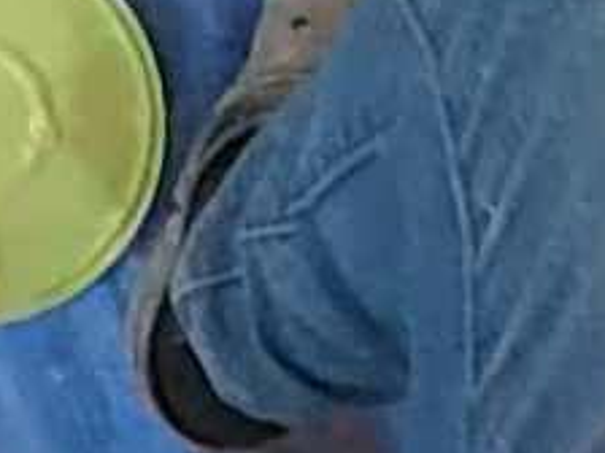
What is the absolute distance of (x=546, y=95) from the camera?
310mm

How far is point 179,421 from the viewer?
2.370 ft

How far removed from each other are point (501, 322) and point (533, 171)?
3.8 centimetres

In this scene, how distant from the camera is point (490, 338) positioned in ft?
1.134

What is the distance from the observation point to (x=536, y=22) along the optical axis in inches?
12.20

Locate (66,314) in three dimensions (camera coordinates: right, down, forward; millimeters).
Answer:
(-104, 39, 751)

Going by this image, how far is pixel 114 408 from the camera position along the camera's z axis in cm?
75.3

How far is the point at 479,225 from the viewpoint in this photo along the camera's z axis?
0.336m

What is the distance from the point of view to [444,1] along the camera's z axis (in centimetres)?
33.0

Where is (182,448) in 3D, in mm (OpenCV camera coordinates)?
(-52, 96, 740)

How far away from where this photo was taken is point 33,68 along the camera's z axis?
2.377 ft

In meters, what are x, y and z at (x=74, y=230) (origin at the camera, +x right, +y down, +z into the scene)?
(-0.099, 0.002, 0.738)

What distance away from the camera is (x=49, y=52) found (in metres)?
0.725

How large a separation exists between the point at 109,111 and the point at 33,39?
45mm
